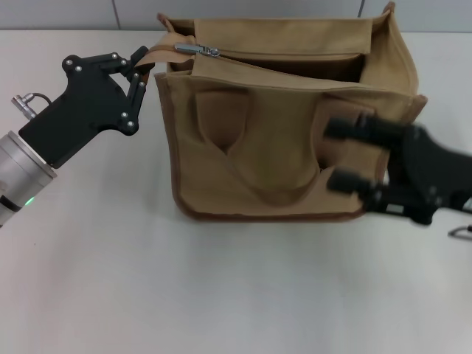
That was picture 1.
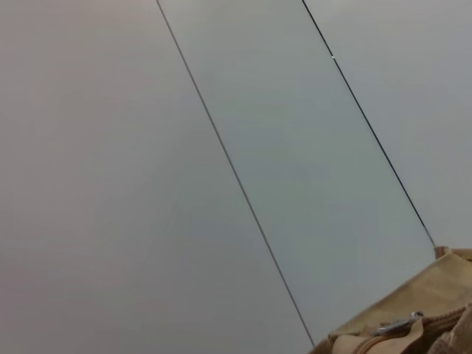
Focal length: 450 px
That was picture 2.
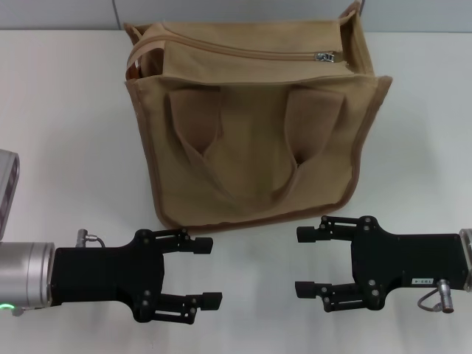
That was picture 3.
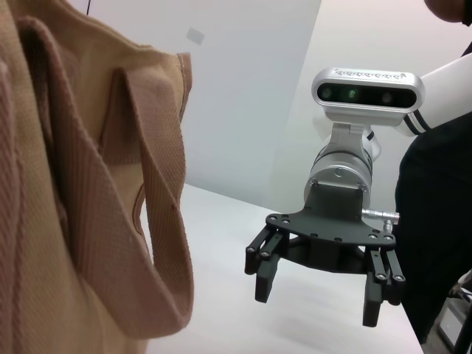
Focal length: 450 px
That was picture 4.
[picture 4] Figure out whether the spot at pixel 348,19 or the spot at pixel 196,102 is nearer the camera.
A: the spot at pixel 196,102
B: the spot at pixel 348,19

A

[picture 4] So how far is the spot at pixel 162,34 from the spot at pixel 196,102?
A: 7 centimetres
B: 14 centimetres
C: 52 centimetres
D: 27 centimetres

B

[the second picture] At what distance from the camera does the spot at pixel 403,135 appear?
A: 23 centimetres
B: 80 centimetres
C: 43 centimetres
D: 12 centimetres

B

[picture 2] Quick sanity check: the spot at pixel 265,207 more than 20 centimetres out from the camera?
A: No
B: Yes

B

